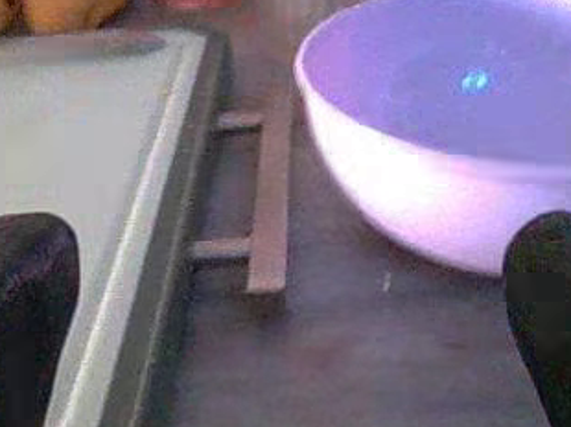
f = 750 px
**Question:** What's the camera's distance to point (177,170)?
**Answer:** The depth is 26.7 cm.

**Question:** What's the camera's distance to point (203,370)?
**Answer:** The depth is 20.7 cm.

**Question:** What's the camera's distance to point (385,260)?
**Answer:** The depth is 24.1 cm.

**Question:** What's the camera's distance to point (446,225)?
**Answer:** The depth is 19.7 cm.

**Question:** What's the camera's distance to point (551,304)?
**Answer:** The depth is 8.9 cm.

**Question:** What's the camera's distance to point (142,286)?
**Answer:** The depth is 21.3 cm.

